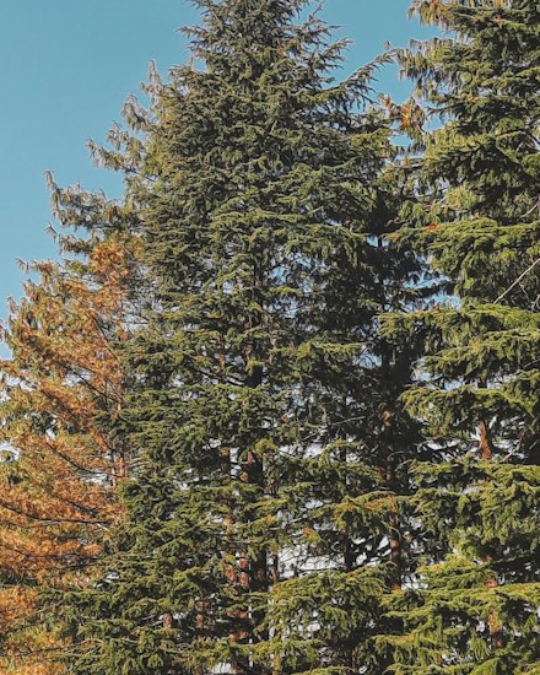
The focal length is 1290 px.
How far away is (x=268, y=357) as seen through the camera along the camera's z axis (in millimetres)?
25017

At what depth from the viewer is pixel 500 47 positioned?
20697 millimetres

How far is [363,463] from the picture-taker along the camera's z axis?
87.4ft

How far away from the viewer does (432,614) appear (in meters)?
20.0

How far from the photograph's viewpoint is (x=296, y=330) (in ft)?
84.4

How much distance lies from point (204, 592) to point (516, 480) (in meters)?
7.56

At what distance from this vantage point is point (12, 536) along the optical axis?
26.0m

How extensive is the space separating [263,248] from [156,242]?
9.18 feet

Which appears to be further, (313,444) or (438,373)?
(313,444)

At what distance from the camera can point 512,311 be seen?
19.8m

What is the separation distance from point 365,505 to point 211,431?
334cm

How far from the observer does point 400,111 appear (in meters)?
28.6

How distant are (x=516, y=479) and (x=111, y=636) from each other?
29.6 feet

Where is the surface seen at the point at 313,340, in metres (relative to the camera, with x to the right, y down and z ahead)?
(0.81, 0.04, 24.57)

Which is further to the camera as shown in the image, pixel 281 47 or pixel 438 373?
pixel 281 47

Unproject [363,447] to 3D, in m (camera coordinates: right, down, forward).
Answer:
(1.93, 2.25, 27.59)

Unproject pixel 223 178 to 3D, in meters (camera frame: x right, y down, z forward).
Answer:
(-0.95, -3.28, 26.54)

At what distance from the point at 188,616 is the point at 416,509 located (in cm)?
517

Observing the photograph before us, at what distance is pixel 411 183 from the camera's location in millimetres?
25831

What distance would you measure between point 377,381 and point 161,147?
7753mm

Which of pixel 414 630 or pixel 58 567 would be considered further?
pixel 58 567
